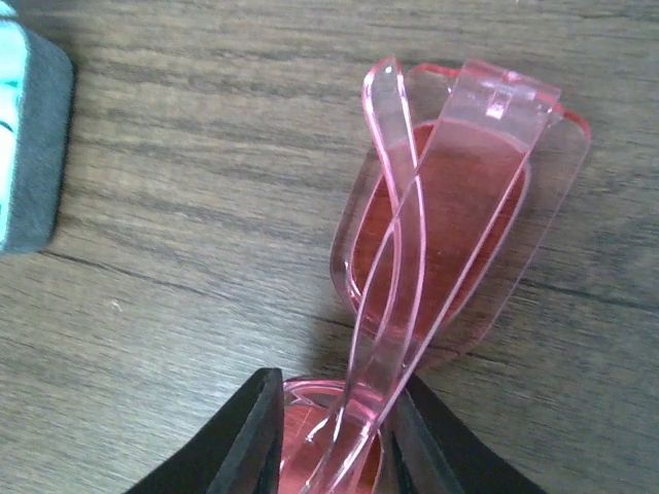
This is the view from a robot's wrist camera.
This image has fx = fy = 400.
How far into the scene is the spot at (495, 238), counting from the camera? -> Approximately 0.097 meters.
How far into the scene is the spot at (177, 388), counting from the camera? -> Approximately 0.119 meters.
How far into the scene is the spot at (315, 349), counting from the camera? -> Approximately 0.109 meters.
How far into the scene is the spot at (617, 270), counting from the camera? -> Approximately 0.092 meters.
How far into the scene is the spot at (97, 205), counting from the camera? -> Approximately 0.125 meters.
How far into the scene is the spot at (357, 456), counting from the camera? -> Approximately 0.096 meters.
